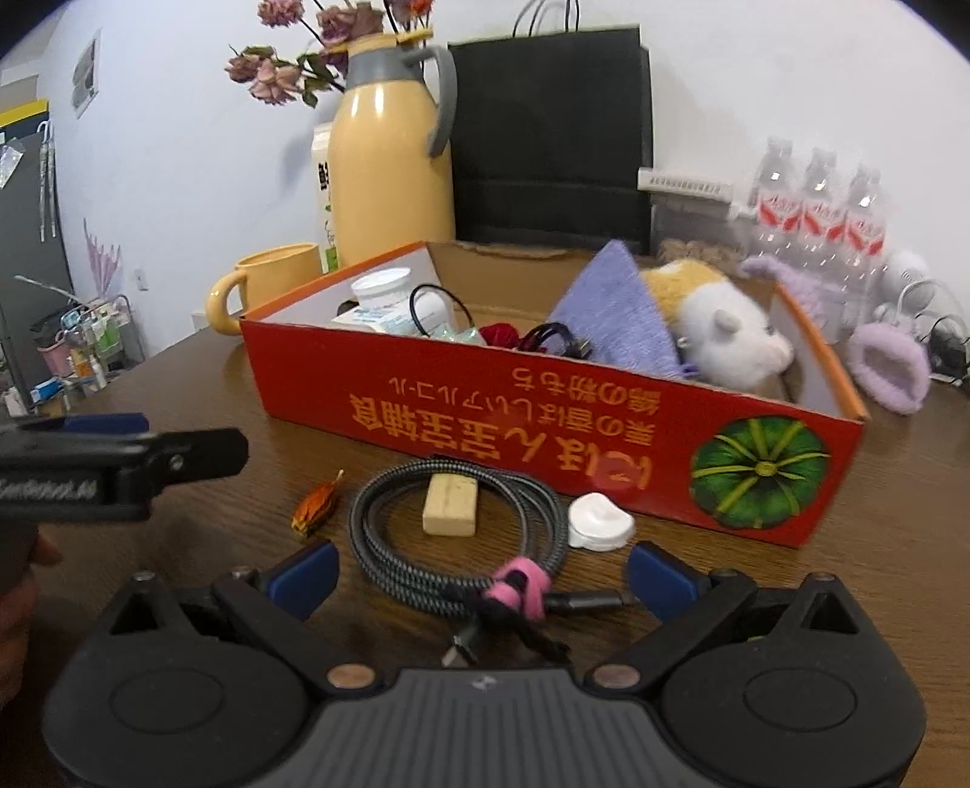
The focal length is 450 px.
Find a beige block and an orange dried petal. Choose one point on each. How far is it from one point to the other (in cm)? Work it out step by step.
Beige block: pixel (450, 513), depth ~ 18.4 cm
Orange dried petal: pixel (316, 506), depth ~ 18.9 cm
Difference across the image ~ 6.1 cm
Depth difference = 18.9 - 18.4 = 0.5 cm
Total distance = sqrt(difference across the image**2 + depth difference**2) = sqrt(6.1**2 + 0.5**2) = 6.1 cm
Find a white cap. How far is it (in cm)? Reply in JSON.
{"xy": [599, 520], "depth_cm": 18.0}
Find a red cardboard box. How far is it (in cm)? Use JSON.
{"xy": [485, 417], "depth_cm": 19.6}
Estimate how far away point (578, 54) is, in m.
0.353
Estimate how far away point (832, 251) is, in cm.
38.5
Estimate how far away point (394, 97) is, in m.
0.350
